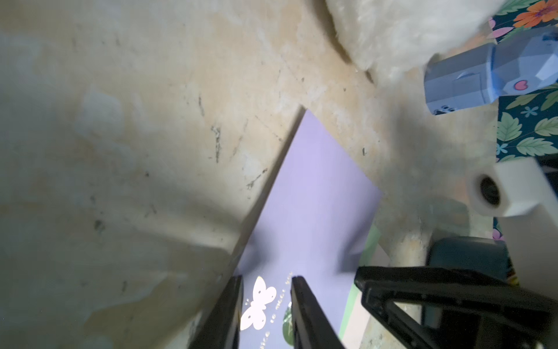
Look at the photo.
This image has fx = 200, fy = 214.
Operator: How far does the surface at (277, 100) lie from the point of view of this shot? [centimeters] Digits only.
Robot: 11.7
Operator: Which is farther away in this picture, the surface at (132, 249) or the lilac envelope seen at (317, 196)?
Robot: lilac envelope seen at (317, 196)
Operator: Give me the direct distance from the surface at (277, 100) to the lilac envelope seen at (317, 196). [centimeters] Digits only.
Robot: 6.6
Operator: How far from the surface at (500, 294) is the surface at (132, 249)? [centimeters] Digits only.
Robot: 18.3
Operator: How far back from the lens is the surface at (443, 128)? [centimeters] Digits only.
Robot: 28.6
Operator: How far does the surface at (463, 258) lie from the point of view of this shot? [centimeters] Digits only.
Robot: 22.4
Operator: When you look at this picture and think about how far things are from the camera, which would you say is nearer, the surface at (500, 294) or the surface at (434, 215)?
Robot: surface at (500, 294)
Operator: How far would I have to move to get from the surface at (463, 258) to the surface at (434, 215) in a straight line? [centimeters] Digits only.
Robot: 5.7
